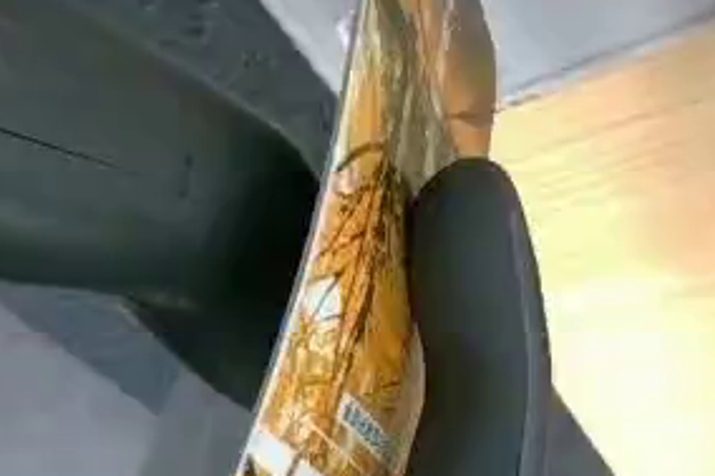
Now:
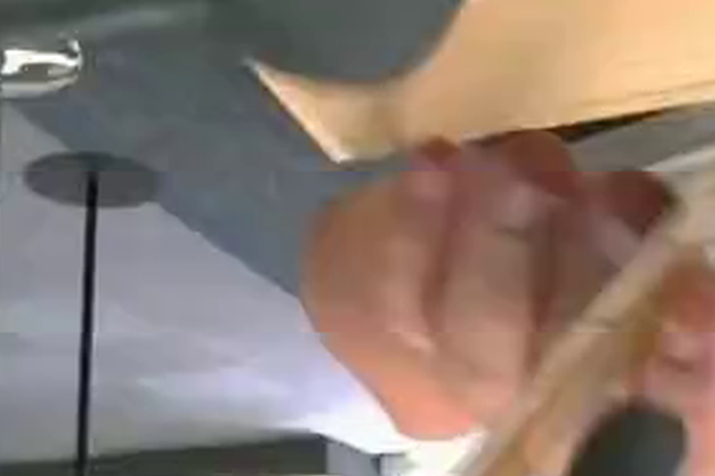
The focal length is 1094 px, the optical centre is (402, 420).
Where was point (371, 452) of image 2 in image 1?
out of view
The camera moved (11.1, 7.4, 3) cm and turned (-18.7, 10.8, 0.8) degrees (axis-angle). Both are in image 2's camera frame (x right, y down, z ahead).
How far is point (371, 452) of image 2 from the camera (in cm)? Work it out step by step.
Same point in image 1: out of view, so can't triangulate
Estimated depth ~ 626.8 cm
